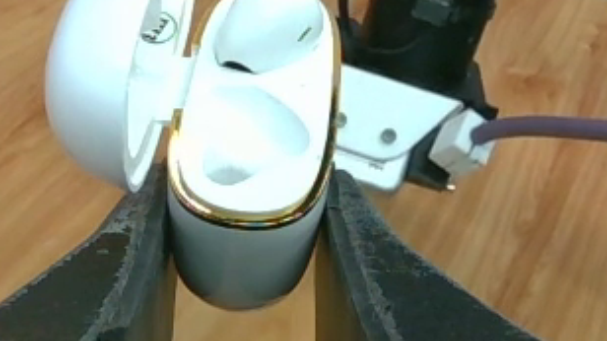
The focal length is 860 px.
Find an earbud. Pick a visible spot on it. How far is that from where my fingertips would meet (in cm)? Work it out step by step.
Where the fingertips would meet: at (249, 185), depth ≈ 14.9 cm
Earbud: at (269, 36), depth ≈ 13.1 cm
Ahead = object depth - fingertip depth = 13.1 - 14.9 = -1.8 cm
Right of the fingertips ≈ 0.3 cm
Down from the fingertips ≈ -2.5 cm
Total distance = sqrt(ahead^2 + right^2 + down^2) = sqrt((-1.8)^2 + 0.3^2 + (-2.5)^2) = 3.1 cm
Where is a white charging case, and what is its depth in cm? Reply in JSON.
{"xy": [129, 87], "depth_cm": 11.0}
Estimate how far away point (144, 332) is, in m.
0.082
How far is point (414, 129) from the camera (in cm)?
33.0
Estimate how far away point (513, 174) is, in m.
0.568
